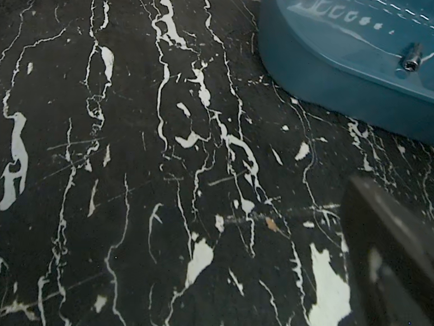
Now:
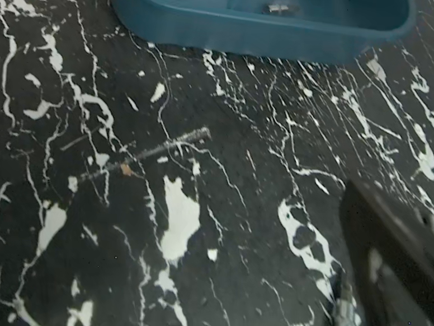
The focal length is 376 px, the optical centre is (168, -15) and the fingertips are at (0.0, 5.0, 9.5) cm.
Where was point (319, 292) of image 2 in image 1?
out of view
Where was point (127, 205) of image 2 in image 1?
[273, 262]
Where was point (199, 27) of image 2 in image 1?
[352, 90]
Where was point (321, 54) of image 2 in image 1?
out of view
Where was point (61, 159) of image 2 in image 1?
[208, 194]
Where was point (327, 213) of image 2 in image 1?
out of view
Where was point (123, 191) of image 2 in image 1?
[268, 246]
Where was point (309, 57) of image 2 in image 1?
out of view
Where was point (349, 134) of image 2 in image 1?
out of view
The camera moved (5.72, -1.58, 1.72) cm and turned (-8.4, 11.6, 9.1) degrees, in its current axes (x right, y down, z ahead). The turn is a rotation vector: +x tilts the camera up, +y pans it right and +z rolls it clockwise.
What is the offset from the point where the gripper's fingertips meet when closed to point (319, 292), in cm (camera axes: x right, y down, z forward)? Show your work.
Match in image 1: out of view, so can't triangulate
Estimated depth ≈ 22.0 cm
Right of the camera ≈ 8.9 cm
Down from the camera ≈ 16.8 cm
Offset = (right, down, depth) − fingertips = (8.9, 16.8, 22.0) − (0.0, 5.0, 9.5) = (8.9, 11.8, 12.5) cm
Would the fingertips close on that exact spot? no
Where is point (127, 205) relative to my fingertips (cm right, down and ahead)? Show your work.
Match in image 1: (273, 262)
Lens distortion: small
With the camera's turn undone = (273, 262) rotated by (8.4, -11.6, -9.1) degrees = (222, 164)
Shift in x = 222 − 127 = 95 px
Pixels from centre = 222 − 168 = 54 px
Depth = (focal length × move right − pixels from centre × move ahead) ÷ shift = (376 × 5.72 − 54 × 1.72) ÷ 95 = (2150.72 − 92.88) ÷ 95 = 2057.84 ÷ 95 = 21.7 cm
Right of the camera ≈ -2.4 cm
Down from the camera ≈ 11.9 cm
Offset = (right, down, depth) − fingertips = (-2.4, 11.9, 21.7) − (0.0, 5.0, 9.5) = (-2.4, 6.9, 12.2) cm
Would the fingertips close on that exact spot? no
